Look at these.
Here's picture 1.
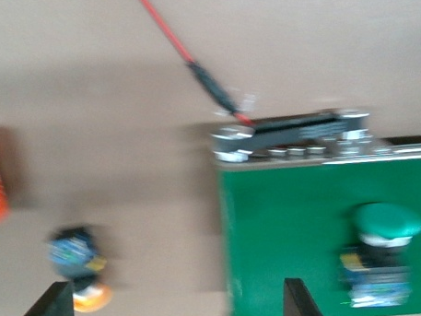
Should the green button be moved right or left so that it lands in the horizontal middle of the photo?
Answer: Left
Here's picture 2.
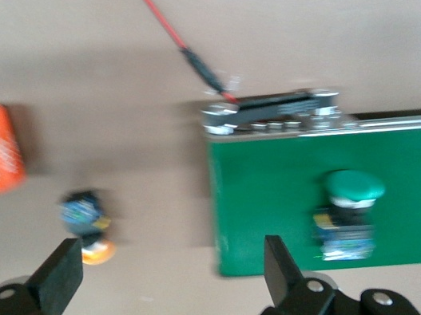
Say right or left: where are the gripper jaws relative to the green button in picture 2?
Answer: Left
